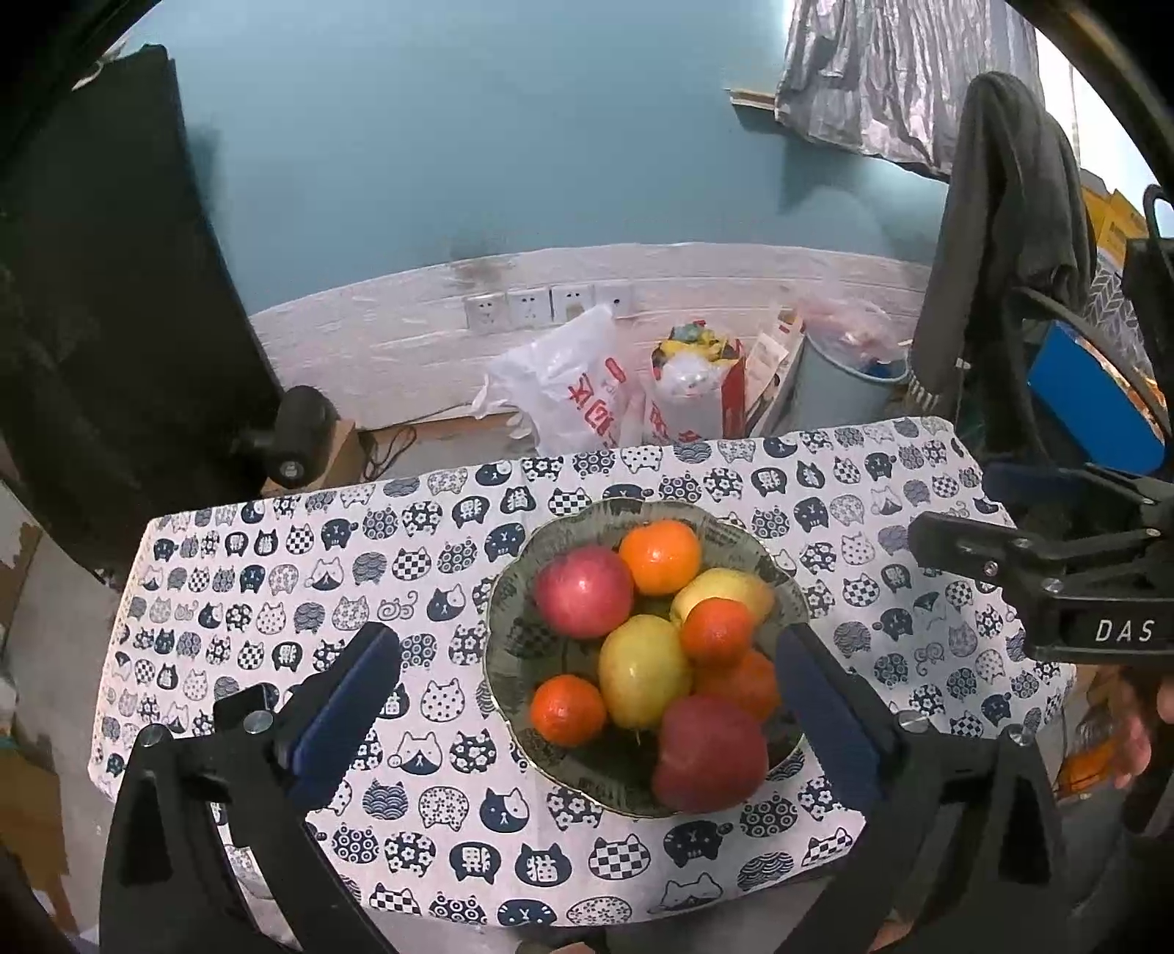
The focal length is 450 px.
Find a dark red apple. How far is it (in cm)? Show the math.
Position in the image: (585, 591)
Endpoints: (546, 622), (625, 564)
Apparent size = √((625 - 546)² + (622 - 564)²) = 98 px
Real size ≈ 6.6 cm
Distance from the camera = focal length × real size / apparent size = 450 × 6.6 / 98 = 30.3 cm
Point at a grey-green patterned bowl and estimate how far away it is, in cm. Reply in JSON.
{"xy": [613, 766], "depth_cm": 26.9}
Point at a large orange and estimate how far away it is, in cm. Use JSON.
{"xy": [748, 684], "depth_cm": 26.6}
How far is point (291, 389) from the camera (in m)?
0.87
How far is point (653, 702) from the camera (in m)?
0.26
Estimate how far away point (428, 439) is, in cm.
104.1
